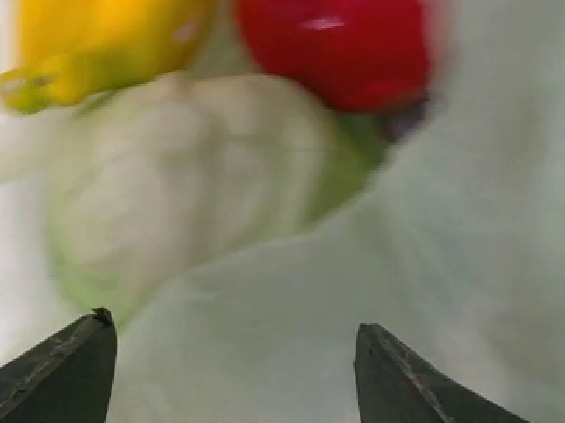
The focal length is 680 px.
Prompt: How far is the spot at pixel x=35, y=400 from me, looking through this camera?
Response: 9.7 centimetres

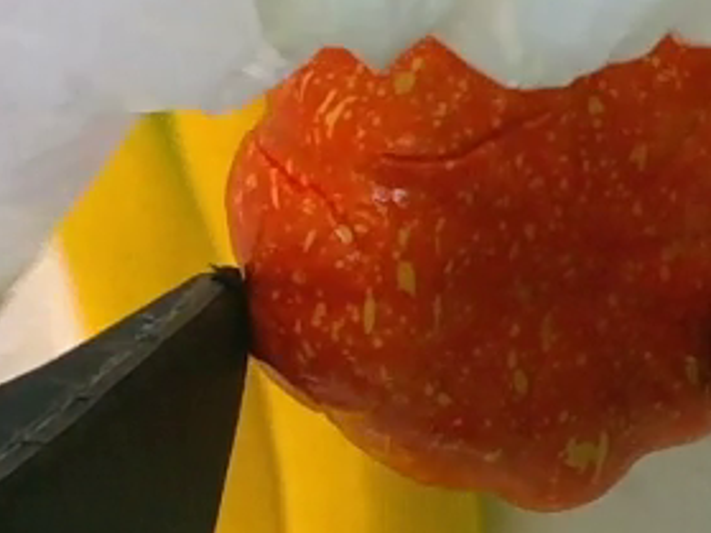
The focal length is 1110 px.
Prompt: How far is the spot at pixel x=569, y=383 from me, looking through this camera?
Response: 12.3 centimetres

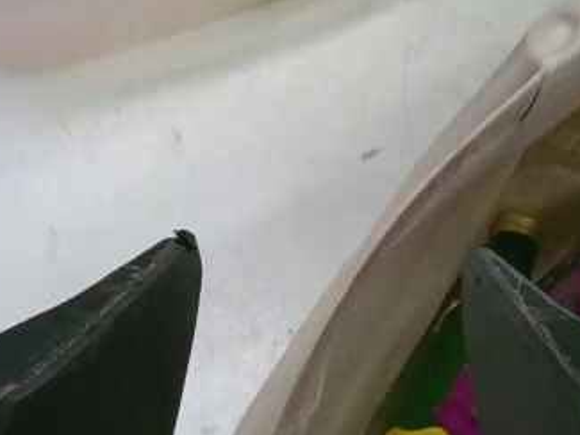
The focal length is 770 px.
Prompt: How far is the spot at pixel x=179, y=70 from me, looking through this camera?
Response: 52.1 centimetres

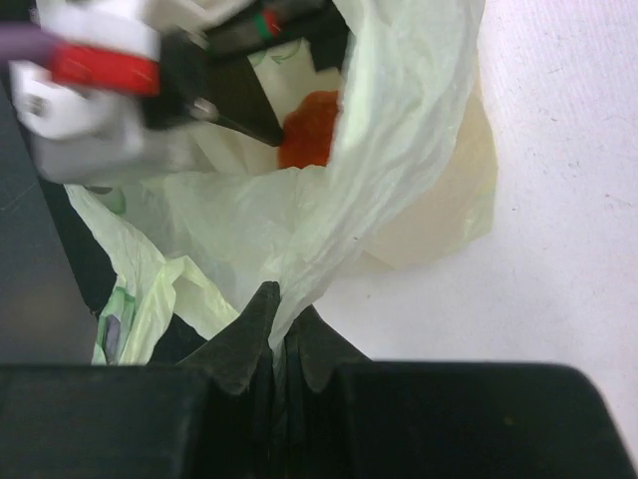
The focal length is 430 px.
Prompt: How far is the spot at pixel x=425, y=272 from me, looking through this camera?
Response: 34.8 centimetres

